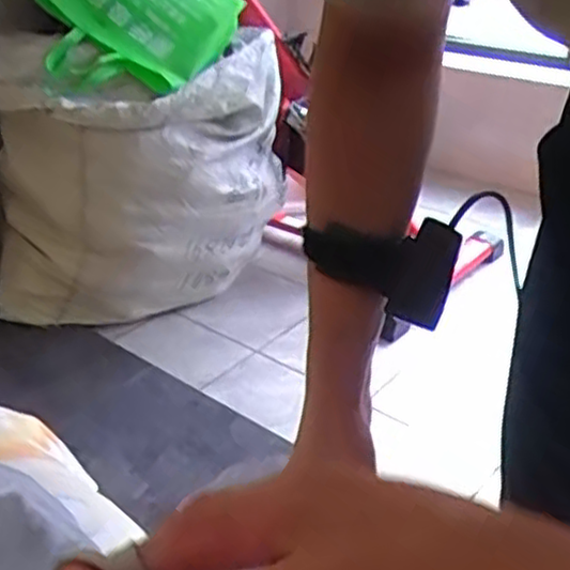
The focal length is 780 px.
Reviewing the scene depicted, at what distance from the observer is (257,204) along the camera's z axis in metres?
1.855

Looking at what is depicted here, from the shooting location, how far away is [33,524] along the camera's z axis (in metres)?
0.685

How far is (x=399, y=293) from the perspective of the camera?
504mm

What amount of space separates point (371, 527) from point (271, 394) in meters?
1.467

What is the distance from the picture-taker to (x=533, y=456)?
646 mm

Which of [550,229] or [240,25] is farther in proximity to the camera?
[240,25]

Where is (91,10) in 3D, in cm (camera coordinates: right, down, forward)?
(-44.0, -62.5, 175.7)

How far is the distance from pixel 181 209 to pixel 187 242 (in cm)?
9.3

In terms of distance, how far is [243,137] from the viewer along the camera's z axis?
183.0cm

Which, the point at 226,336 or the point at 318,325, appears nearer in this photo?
the point at 318,325

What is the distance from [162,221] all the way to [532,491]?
45.42 inches

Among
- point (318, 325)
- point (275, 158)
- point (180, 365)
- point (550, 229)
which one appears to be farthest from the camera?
point (275, 158)

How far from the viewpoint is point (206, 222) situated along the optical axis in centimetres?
178.6

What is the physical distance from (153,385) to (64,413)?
0.198 meters

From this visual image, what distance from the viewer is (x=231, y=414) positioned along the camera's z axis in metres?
1.584

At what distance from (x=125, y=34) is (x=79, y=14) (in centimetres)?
11.5

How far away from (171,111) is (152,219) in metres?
0.242

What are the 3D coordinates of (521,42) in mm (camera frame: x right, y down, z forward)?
(303, -311, 1002)

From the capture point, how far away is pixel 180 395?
5.398 feet

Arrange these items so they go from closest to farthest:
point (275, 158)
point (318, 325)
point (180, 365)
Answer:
point (318, 325) → point (180, 365) → point (275, 158)

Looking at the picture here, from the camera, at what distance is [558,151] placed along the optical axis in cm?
60.5

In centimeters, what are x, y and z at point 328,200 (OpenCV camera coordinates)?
(2.8, -5.4, 50.3)

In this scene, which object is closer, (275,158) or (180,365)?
(180,365)
